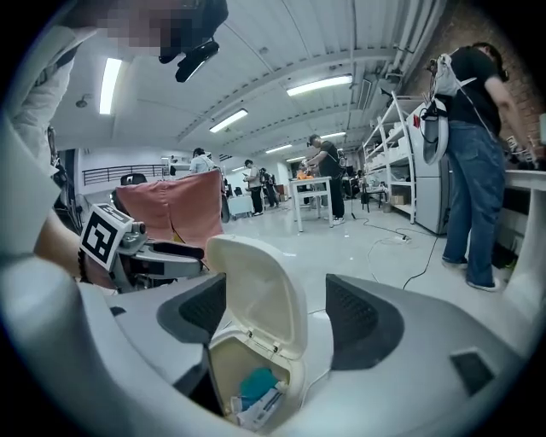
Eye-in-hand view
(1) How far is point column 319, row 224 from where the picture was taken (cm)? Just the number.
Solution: 218.2
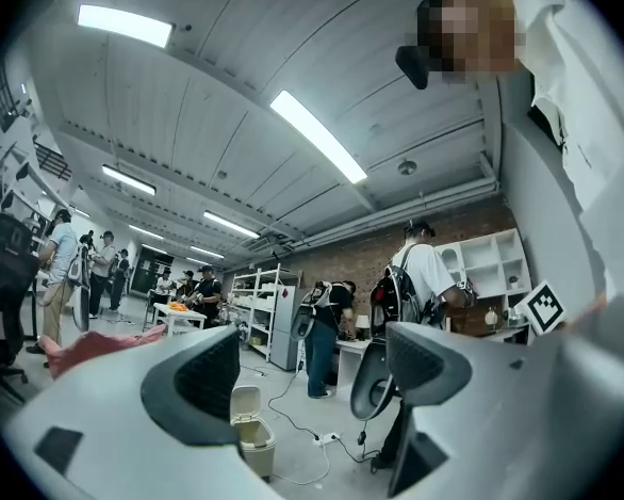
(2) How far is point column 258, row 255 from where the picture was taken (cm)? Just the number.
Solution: 522.2
